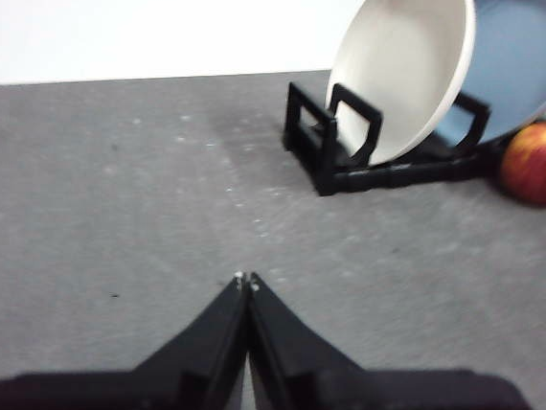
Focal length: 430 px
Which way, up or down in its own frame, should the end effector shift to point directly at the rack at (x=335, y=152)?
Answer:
down
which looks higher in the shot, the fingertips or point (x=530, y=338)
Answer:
the fingertips
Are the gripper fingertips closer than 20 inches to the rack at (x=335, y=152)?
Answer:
yes
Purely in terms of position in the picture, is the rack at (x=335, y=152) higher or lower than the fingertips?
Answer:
higher
